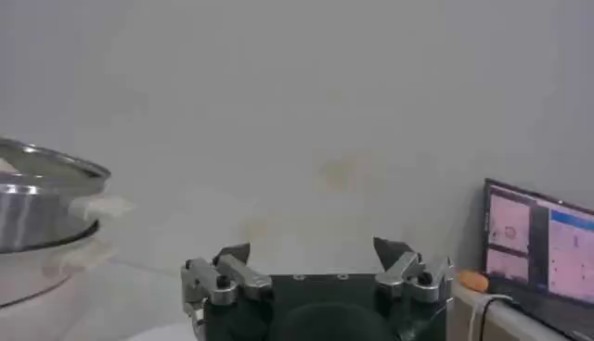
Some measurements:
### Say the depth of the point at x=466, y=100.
The z-distance from the camera to the point at x=466, y=100 is 30.1 in.

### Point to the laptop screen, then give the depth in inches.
x=538, y=243, 28.8 in

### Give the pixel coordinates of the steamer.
x=37, y=200

